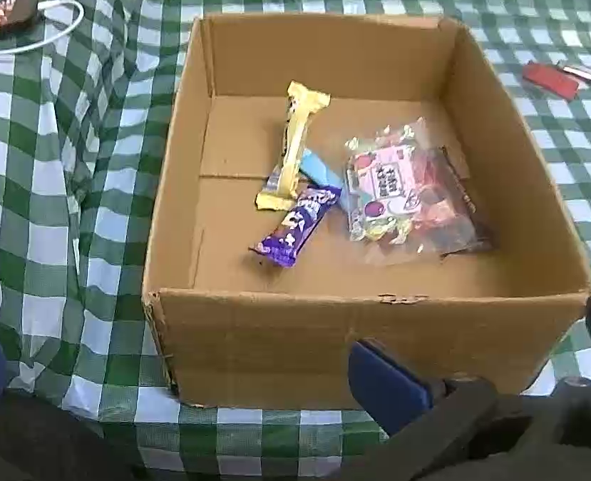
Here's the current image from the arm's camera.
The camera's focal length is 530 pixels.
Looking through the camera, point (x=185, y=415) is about 37.2 centimeters away.
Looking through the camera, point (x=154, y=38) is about 69.0 centimeters away.
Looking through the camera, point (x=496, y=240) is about 44.2 centimeters away.
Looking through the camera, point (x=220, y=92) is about 56.8 centimeters away.
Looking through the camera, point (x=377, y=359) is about 13.1 centimeters away.
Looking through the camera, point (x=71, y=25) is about 49.6 centimeters away.
